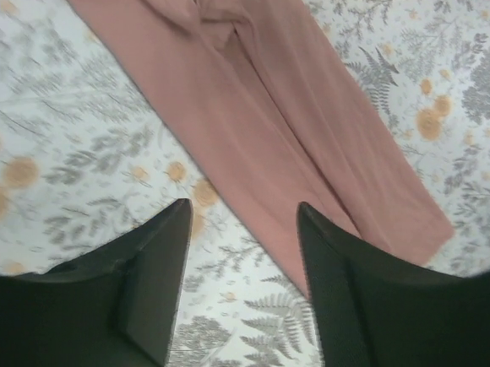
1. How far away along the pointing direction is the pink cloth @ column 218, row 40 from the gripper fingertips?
around 0.27 m
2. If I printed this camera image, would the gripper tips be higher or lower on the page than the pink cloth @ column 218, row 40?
lower
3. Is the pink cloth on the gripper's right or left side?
left
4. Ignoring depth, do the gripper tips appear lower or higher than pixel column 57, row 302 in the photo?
higher
